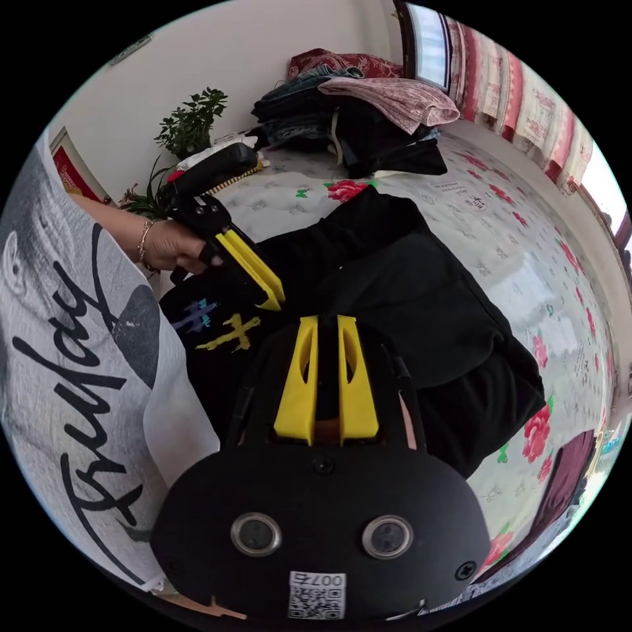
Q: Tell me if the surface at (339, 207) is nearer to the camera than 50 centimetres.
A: yes
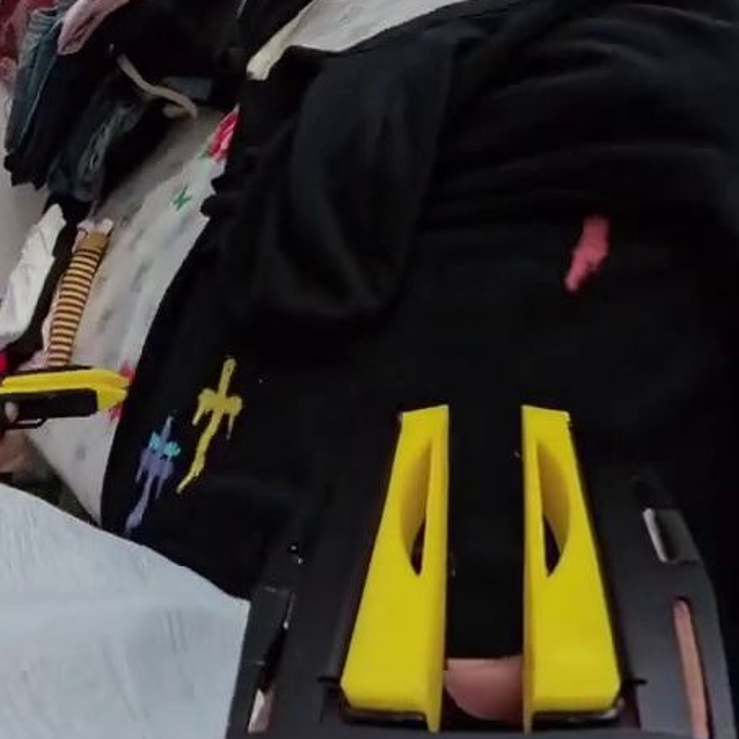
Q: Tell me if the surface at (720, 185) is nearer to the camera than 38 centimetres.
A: yes
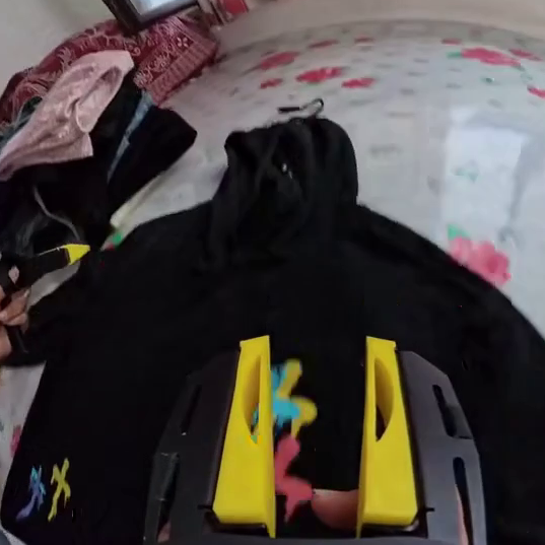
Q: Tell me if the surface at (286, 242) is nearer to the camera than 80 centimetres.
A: yes
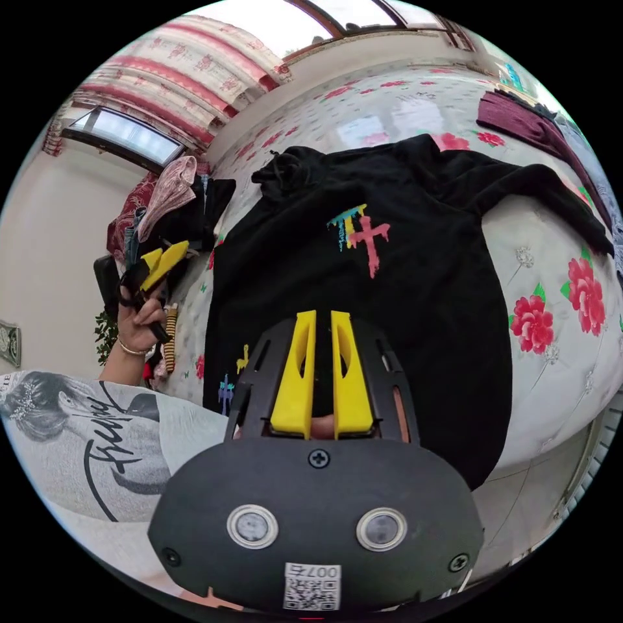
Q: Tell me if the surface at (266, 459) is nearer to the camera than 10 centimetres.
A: yes
